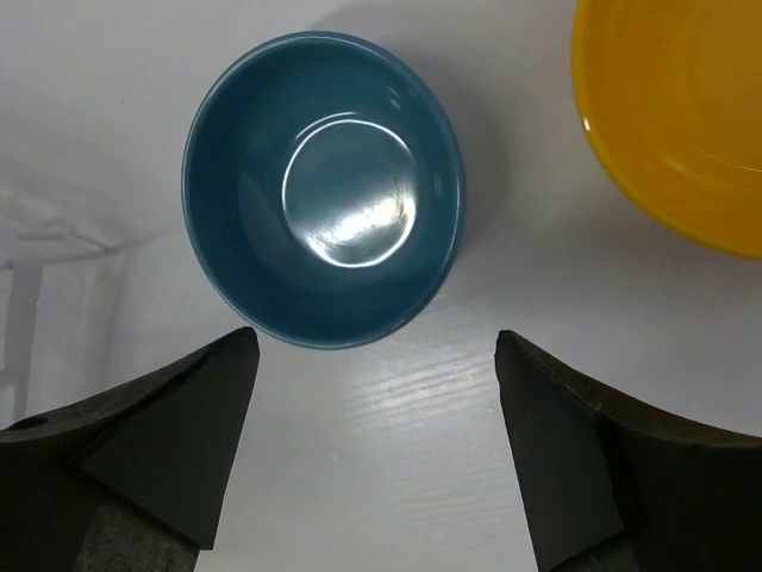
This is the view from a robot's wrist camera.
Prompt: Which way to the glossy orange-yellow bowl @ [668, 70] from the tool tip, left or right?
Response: right

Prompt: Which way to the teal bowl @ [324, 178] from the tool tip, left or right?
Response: left

